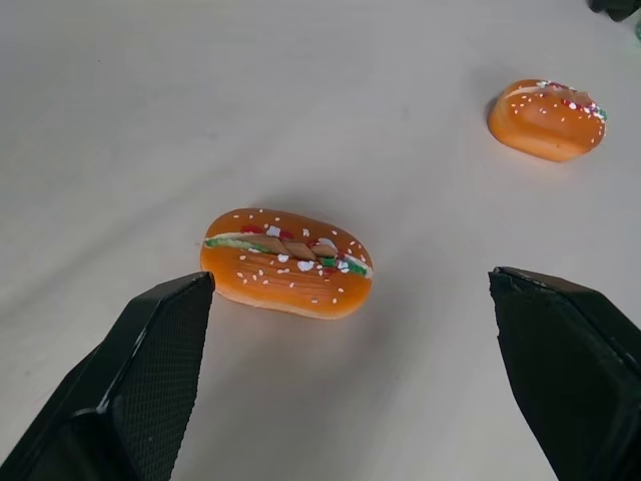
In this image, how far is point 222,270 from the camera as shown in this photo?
6.73 inches

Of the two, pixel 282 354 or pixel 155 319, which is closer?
pixel 155 319

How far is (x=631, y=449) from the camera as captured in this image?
0.183 ft

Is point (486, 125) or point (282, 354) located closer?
point (282, 354)

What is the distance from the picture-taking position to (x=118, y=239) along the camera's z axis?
18.8 centimetres

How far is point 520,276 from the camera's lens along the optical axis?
88 mm

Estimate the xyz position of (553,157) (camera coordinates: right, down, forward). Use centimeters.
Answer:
(18.0, -6.2, 29.4)

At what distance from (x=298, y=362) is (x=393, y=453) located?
56mm

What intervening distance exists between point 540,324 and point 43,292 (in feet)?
0.61

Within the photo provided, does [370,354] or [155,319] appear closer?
[155,319]

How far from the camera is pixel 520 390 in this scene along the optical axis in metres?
0.08

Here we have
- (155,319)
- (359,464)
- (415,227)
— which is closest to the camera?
(155,319)

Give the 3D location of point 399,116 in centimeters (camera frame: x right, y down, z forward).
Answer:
(5.9, -8.7, 27.7)

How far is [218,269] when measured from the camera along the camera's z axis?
17.1 cm

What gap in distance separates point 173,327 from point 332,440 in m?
0.12

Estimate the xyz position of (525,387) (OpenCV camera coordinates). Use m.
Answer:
(0.043, 0.030, 0.080)

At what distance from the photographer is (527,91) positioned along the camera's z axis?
0.884 ft

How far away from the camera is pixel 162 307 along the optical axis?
73 millimetres

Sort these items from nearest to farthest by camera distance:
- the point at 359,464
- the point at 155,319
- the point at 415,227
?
1. the point at 155,319
2. the point at 359,464
3. the point at 415,227

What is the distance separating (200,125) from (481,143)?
0.647 feet

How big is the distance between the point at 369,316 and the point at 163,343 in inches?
5.57

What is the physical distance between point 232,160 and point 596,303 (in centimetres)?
19.1

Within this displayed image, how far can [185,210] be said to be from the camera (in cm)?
20.4
